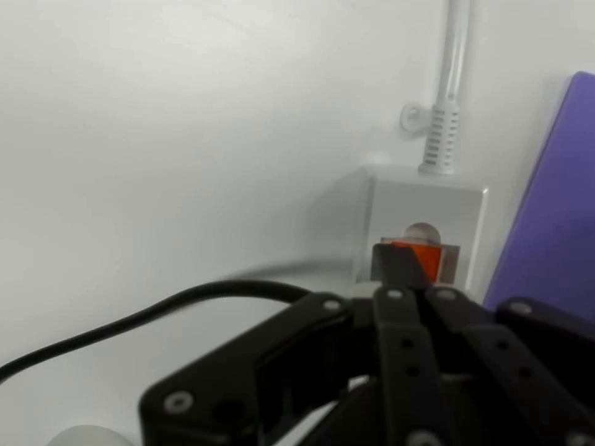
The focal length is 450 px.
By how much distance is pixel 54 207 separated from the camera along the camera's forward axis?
24.0cm

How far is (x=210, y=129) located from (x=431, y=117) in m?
0.104

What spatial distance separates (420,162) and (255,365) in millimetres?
148

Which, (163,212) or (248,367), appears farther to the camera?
(163,212)

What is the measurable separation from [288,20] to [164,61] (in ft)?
0.201

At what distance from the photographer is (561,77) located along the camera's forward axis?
0.201 m

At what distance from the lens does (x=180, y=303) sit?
245mm

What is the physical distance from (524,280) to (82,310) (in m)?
0.235

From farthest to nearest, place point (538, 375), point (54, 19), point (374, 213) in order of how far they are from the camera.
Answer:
point (54, 19) → point (374, 213) → point (538, 375)

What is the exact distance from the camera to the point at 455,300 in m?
0.123

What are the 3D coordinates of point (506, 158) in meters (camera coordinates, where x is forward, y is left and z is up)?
(0.212, -0.099, 0.031)

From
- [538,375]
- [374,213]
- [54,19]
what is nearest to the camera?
[538,375]

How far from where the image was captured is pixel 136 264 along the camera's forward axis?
0.244m

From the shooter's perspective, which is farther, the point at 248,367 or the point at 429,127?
the point at 429,127

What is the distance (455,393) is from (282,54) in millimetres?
169

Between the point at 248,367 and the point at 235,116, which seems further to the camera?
the point at 235,116

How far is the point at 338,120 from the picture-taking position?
214 millimetres

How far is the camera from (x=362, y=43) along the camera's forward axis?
0.673 feet

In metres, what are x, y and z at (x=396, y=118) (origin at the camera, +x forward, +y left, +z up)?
(0.211, -0.047, 0.049)

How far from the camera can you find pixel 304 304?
12.1 centimetres

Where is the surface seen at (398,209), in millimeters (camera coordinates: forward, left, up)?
(187, -42, 6)

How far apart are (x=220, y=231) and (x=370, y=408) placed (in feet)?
0.528

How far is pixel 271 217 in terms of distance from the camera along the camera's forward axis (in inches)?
9.04
